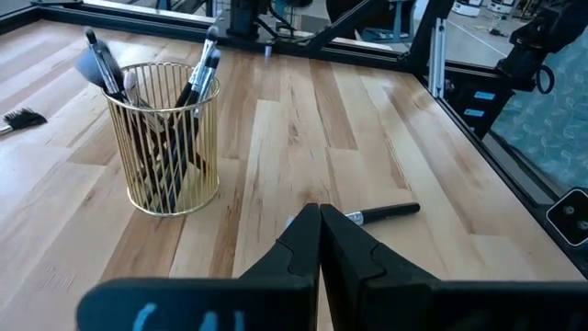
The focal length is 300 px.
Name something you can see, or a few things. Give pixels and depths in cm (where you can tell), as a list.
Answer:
- gold wire cup [165,138]
- dozen dark-handled makeup brushes [198,78]: 22.7 cm

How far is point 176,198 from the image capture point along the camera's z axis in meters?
0.243

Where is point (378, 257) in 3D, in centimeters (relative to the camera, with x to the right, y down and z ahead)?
(1.9, 2.0, 6.7)

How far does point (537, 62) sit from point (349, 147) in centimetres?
54.1

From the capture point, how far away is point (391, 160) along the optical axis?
362 millimetres

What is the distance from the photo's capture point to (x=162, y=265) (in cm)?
21.2

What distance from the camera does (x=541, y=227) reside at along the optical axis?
1.016 feet

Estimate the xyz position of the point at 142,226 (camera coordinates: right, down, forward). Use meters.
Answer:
(-0.121, 0.046, 0.234)

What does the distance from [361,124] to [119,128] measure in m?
0.304

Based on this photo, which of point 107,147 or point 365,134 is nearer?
point 107,147

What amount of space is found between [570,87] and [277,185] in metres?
2.438

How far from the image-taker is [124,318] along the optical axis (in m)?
0.035

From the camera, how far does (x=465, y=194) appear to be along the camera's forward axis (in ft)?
1.094

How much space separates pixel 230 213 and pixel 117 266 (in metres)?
0.090

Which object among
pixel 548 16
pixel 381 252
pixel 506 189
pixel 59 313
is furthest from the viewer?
pixel 548 16

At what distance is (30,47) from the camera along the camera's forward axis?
17.21 inches

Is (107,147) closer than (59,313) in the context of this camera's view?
No

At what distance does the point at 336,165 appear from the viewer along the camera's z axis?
1.102ft
